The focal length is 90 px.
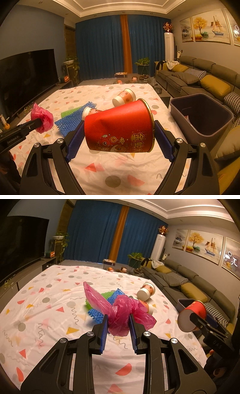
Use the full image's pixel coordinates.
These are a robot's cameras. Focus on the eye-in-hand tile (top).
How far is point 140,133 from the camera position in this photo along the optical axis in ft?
0.325

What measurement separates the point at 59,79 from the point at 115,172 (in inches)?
92.45

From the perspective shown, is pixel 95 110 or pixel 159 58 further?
pixel 159 58

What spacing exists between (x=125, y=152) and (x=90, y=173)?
129mm

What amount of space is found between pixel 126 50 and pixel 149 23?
1.429 m

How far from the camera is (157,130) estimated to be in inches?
3.67

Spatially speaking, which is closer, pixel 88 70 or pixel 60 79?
pixel 60 79

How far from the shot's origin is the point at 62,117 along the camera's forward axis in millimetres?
290

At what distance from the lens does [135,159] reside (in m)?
0.181

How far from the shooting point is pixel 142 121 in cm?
10.3

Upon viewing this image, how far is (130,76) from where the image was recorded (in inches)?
71.13

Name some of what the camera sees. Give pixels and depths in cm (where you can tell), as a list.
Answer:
- grey sofa [176, 82]: 145.9 cm
- blue foam net [72, 120]
- grey bin [201, 114]
- TV [27, 78]
- large red paper cup [120, 127]: 10.2 cm

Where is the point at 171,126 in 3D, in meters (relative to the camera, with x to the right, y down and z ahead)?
(0.172, 0.093, 0.262)

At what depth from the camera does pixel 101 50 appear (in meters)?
2.916

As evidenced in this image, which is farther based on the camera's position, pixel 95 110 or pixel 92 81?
pixel 92 81

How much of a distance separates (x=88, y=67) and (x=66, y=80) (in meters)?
1.424

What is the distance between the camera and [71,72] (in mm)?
2154

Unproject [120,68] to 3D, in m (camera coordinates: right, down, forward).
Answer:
(0.048, -1.062, 3.166)
